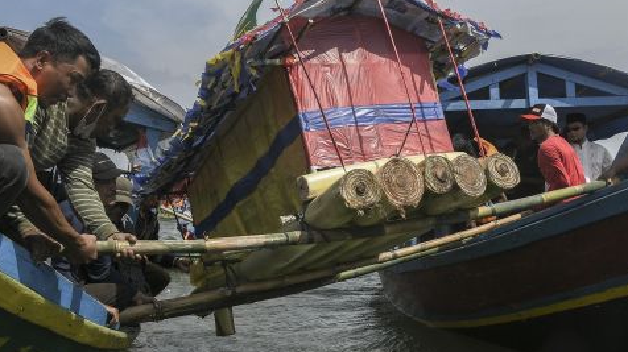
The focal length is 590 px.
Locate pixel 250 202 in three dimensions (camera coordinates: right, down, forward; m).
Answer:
(-0.58, 0.24, 5.48)

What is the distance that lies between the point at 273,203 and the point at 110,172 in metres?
1.32

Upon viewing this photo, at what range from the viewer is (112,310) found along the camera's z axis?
118 inches

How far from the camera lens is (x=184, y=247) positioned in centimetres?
260

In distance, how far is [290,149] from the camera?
4.80 m

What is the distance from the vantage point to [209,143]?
18.8ft

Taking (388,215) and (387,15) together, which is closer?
(388,215)

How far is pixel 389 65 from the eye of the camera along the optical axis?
16.9 feet

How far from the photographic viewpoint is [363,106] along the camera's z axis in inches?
194

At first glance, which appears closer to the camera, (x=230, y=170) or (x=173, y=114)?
(x=230, y=170)

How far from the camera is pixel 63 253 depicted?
2537 mm

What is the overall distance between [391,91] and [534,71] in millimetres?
2715

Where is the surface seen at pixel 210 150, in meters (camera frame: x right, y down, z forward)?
(-1.03, -0.25, 5.98)

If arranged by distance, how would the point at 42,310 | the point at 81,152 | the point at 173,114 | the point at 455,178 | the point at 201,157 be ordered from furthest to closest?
1. the point at 173,114
2. the point at 201,157
3. the point at 81,152
4. the point at 455,178
5. the point at 42,310

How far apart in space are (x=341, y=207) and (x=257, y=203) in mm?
2695

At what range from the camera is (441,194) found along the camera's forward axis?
2.93 meters

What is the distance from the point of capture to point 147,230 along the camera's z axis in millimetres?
6148

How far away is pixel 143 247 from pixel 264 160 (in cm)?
267

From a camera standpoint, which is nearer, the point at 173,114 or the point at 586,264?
the point at 586,264

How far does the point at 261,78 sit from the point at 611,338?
10.8 ft

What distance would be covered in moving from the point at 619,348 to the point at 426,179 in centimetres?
215

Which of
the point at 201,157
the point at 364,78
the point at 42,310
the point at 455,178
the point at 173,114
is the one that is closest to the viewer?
the point at 42,310

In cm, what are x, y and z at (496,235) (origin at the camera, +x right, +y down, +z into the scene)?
(137, 45, 435)
